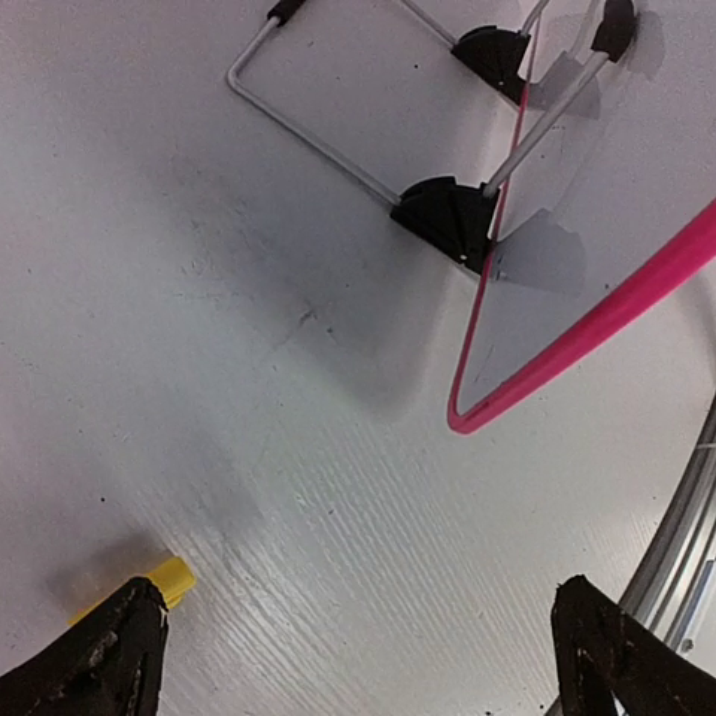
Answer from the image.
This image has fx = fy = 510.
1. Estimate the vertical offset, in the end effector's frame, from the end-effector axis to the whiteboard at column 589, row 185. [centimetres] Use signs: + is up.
7.4
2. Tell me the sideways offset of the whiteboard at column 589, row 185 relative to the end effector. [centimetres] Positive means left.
-6.2
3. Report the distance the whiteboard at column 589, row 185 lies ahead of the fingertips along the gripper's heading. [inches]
2.8
